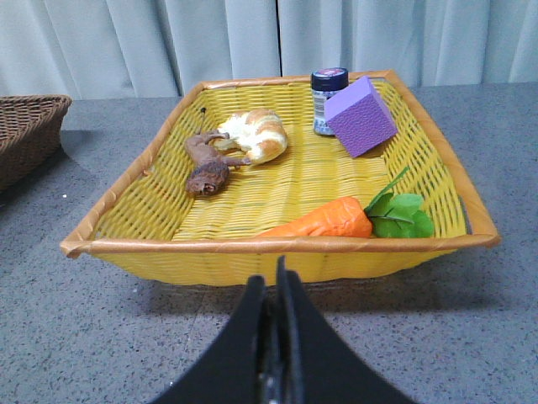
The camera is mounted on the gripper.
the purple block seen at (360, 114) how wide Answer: 63 millimeters.
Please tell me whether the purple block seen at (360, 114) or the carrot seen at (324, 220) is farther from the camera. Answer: The purple block.
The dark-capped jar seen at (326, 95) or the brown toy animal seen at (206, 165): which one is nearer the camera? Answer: The brown toy animal.
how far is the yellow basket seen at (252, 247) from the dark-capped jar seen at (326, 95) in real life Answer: 309 millimeters.
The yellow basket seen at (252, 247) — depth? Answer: 269 millimeters.
